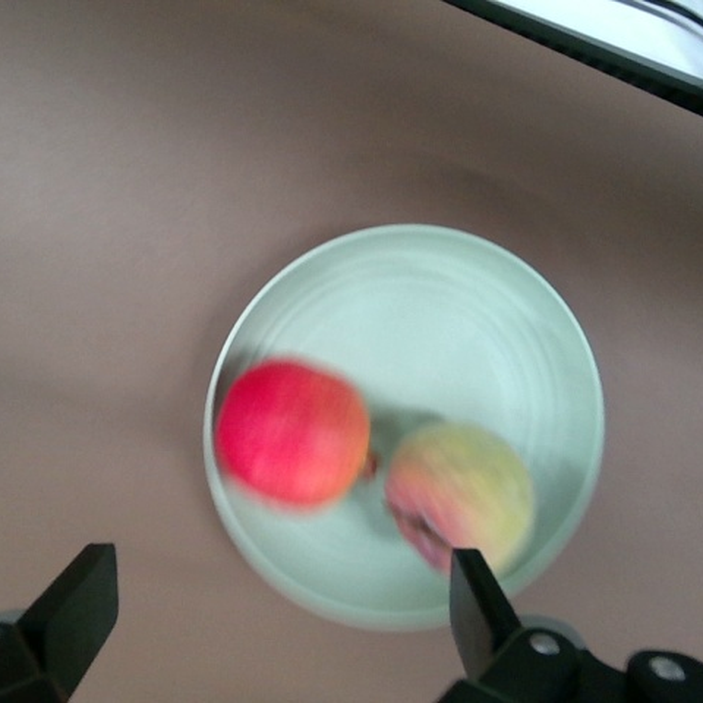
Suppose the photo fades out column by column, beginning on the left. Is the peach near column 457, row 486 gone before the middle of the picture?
No
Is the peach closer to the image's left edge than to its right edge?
No
